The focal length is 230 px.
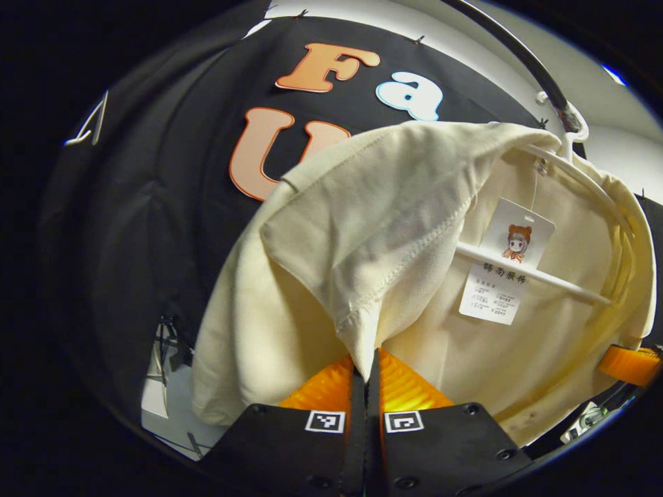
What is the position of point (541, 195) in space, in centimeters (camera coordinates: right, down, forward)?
(14.8, -4.6, 9.9)

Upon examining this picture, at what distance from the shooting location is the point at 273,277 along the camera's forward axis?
0.456ft

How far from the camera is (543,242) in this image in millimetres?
99

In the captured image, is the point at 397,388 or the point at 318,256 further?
the point at 318,256

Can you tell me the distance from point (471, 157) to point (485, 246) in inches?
2.62

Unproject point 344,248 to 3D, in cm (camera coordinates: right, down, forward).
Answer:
(0.7, 0.0, 11.6)

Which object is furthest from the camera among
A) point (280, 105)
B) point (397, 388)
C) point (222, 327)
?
point (280, 105)

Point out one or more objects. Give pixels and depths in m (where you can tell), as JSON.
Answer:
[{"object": "white hanger", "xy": [545, 277]}, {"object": "black rail", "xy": [533, 66]}, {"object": "cream garment", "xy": [367, 228], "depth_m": 0.112}]

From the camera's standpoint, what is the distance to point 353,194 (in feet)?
0.389

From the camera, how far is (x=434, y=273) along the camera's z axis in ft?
0.345

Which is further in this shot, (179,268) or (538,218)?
(179,268)

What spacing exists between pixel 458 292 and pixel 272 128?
738 mm

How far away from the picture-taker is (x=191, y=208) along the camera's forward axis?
2.287 feet

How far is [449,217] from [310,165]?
88 millimetres

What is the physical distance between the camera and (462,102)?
1.921 feet

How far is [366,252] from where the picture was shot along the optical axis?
0.358 ft

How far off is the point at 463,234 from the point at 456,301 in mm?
52

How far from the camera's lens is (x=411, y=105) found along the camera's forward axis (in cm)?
59.8
